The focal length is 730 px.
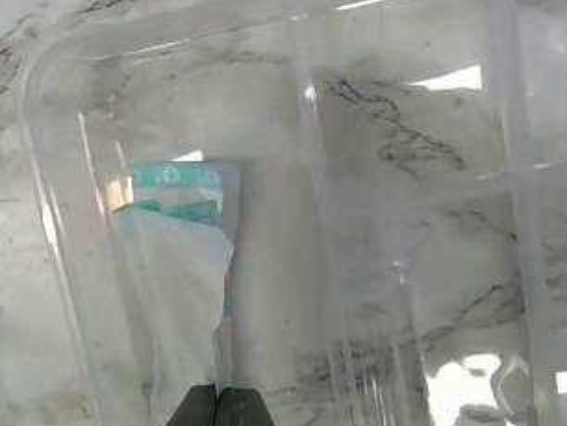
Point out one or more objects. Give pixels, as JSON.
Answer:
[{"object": "clear divided tray", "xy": [503, 195]}]

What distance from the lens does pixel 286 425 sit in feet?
0.686

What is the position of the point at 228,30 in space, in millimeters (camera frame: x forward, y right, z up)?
(200, -15, 48)

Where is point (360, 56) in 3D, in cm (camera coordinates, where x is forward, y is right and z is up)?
(19.7, 2.0, 4.0)

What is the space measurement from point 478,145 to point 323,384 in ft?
0.255

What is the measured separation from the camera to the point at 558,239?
194mm

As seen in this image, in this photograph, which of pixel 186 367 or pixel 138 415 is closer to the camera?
pixel 186 367

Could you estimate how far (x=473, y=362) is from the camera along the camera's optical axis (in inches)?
7.88

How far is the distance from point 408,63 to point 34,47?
0.338ft

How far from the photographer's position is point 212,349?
0.577 feet

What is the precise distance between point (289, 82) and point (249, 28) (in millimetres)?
18

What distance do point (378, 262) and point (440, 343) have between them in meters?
0.028

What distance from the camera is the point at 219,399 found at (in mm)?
130

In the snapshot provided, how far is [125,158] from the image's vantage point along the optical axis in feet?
0.682

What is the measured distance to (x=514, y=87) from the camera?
19.2cm

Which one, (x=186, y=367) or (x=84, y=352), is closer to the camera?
(x=186, y=367)

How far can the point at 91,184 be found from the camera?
21.0 centimetres
